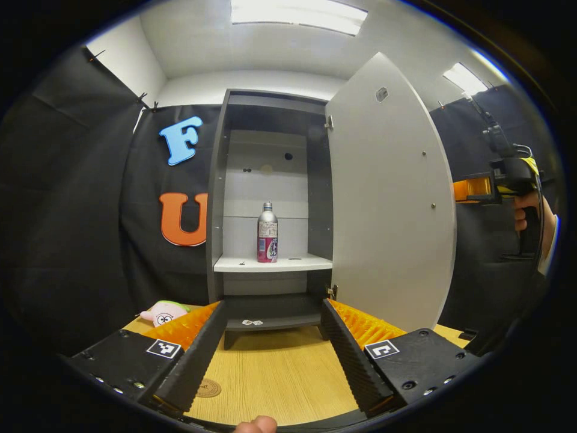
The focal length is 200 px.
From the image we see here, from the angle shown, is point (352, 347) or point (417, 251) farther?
point (417, 251)

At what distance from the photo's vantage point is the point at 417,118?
0.23m

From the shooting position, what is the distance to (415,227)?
10.40 inches

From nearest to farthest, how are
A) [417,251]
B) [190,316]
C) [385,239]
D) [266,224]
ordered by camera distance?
[190,316], [417,251], [385,239], [266,224]

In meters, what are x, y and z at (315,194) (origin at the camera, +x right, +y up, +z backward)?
(0.100, 0.093, -0.708)

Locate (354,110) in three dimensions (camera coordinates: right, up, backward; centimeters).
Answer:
(18.1, 31.9, -42.1)

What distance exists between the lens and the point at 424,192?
247mm

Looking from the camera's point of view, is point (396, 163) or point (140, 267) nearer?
point (396, 163)

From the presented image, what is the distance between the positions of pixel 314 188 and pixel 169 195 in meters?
0.69

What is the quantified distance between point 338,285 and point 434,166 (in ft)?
1.31

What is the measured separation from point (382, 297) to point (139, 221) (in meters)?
1.03

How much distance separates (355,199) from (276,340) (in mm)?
578

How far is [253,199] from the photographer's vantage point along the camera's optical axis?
28.95 inches

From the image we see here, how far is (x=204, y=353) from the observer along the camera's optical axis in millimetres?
77

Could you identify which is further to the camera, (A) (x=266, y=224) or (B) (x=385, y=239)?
(A) (x=266, y=224)

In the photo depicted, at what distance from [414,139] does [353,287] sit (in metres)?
0.38

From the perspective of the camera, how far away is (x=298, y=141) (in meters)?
0.81

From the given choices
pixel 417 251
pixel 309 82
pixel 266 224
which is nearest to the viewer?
pixel 417 251

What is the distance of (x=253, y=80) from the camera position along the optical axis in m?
1.20

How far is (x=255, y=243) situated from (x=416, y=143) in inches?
24.97

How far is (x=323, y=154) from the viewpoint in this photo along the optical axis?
63.9 cm

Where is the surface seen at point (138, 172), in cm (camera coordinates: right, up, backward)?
(-79.3, 26.8, -77.0)

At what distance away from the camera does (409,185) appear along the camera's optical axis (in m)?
0.28
